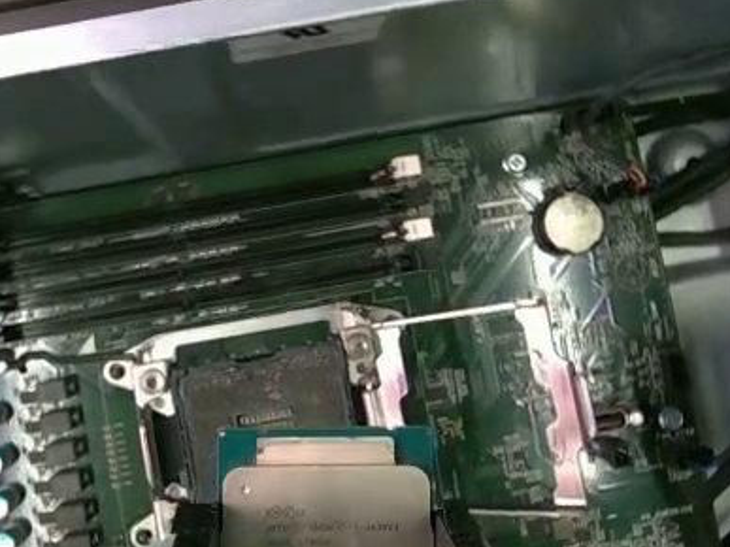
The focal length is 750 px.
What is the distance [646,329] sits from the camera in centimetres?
26.8

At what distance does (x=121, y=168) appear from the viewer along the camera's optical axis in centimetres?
23.5

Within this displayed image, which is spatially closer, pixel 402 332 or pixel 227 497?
pixel 227 497

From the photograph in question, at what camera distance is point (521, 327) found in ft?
0.86

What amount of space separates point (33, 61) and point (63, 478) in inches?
6.90

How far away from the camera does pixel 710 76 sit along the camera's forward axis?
0.876 ft

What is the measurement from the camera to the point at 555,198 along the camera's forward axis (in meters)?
0.26

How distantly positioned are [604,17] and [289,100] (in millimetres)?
78

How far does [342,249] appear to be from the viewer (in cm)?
25.5

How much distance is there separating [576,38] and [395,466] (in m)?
0.11

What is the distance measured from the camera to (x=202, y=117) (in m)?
0.19

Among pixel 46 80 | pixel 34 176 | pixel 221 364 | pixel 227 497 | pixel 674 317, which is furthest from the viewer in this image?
pixel 674 317

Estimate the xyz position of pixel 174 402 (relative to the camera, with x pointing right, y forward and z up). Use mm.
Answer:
(-64, 247, -43)

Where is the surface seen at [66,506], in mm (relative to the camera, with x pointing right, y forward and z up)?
(-98, 239, -77)

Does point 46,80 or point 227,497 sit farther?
point 227,497

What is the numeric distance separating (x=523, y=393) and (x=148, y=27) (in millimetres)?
194

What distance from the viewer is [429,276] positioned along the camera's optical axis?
10.18 inches

